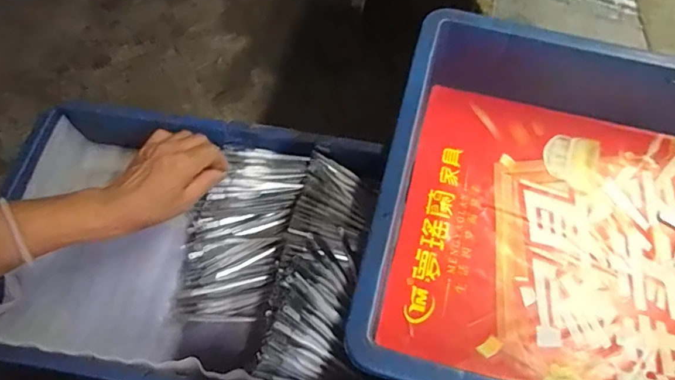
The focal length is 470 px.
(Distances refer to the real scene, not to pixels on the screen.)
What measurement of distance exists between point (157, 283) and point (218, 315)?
8.3cm

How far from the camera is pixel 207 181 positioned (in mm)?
500

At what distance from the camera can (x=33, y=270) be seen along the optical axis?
53.8cm

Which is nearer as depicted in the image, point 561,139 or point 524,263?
point 524,263

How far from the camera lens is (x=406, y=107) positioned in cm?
34.7

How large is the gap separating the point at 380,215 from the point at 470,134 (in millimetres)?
161

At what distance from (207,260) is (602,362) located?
388 mm

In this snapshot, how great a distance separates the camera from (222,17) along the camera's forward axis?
1.471m

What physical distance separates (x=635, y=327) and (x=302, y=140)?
36.6 cm

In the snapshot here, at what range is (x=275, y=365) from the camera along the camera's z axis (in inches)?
17.39

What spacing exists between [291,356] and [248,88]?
1.003 m

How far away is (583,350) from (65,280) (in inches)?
20.56

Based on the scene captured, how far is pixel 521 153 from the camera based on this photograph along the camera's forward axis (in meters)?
0.410

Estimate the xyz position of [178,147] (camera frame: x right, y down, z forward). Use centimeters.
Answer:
(-15.8, -4.1, 46.8)

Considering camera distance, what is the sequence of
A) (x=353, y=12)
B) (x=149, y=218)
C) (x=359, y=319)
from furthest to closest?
(x=353, y=12) → (x=149, y=218) → (x=359, y=319)

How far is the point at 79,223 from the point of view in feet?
1.396

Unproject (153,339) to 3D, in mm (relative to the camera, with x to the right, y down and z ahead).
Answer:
(-197, 161, 494)

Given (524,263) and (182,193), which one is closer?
(524,263)

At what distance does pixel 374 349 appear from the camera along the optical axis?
0.855 feet

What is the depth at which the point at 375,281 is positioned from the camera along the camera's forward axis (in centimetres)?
28.0

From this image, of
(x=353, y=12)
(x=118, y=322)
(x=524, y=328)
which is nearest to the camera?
(x=524, y=328)

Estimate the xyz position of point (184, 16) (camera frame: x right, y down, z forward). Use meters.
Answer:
(-0.472, -0.531, 1.474)

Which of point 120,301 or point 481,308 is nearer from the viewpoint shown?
point 481,308
